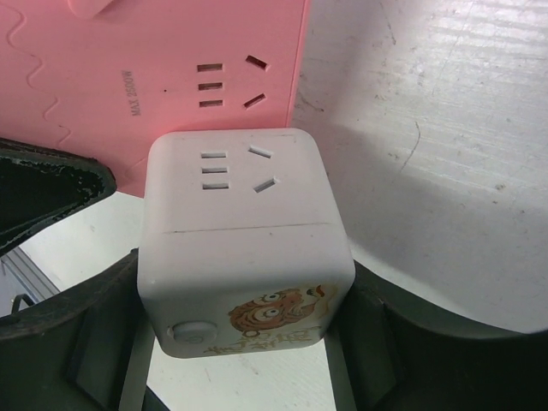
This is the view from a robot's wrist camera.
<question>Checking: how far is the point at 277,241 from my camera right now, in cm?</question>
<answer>9.6 cm</answer>
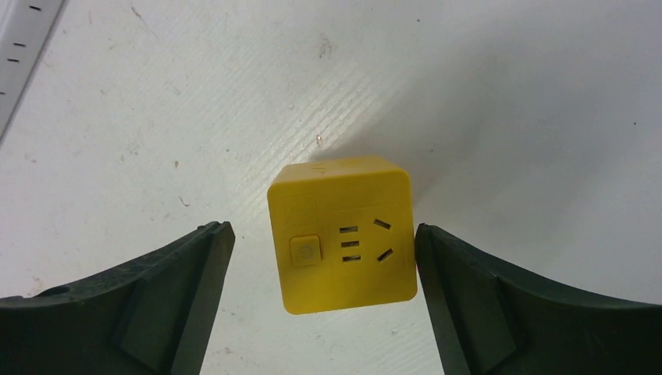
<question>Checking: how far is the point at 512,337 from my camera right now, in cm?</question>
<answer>7.2 cm</answer>
